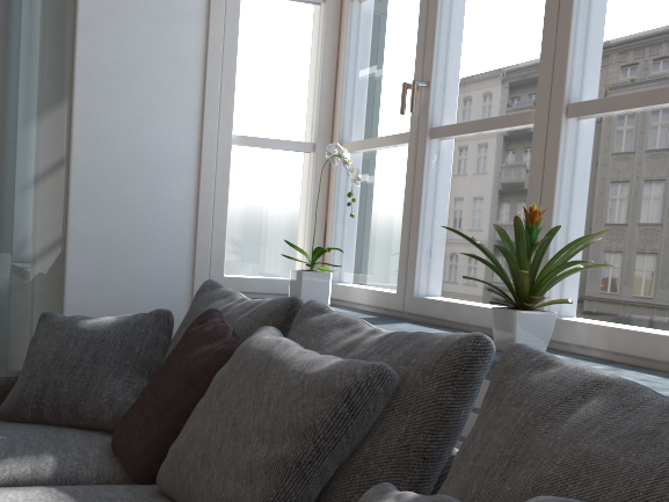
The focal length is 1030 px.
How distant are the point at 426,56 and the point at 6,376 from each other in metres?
1.60

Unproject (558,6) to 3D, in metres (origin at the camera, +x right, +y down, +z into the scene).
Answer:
(0.53, -0.58, 2.56)

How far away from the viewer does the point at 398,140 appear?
11.0ft

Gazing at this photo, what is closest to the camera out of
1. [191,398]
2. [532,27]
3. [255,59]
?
[191,398]

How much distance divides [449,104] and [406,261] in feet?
109

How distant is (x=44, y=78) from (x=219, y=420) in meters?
1.81

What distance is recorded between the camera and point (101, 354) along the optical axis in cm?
298

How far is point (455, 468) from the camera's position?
1.52 meters

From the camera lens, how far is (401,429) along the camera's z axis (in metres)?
1.74

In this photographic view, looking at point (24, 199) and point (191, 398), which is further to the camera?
point (24, 199)

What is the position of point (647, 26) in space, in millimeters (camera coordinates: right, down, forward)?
(7524, -5364, 25851)

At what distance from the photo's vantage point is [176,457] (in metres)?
2.15

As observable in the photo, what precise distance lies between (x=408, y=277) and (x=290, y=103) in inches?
1135

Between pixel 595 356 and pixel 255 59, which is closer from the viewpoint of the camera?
pixel 595 356

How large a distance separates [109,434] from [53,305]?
765 millimetres

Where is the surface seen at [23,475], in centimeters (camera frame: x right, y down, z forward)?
(-74, 53, 237)

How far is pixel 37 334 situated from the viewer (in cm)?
310

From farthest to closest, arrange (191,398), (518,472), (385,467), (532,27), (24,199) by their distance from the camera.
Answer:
(532,27)
(24,199)
(191,398)
(385,467)
(518,472)

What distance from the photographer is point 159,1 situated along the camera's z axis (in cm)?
357

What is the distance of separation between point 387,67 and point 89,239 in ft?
83.3

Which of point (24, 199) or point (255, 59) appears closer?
point (24, 199)

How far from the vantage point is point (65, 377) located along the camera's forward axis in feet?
9.61

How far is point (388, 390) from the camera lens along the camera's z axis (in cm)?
177
